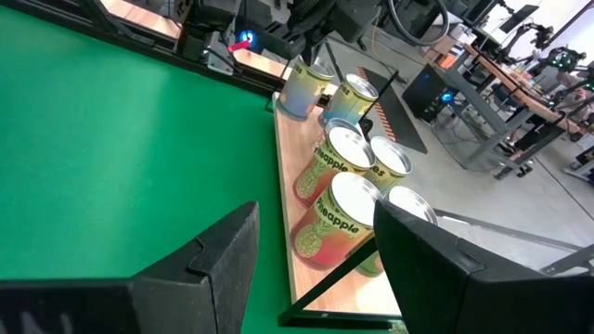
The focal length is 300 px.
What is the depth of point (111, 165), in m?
0.364
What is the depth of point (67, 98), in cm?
40.3
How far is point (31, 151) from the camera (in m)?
0.331
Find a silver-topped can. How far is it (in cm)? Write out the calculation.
Pixel: (355, 96)
Edges: (333, 96), (361, 114)
Size in pixels = √((361 - 333)² + (114 - 96)²) = 33 px
Real size ≈ 5.8 cm
Distance = focal length · real size / size in pixels = 300 · 5.8 / 33 = 52.7 cm
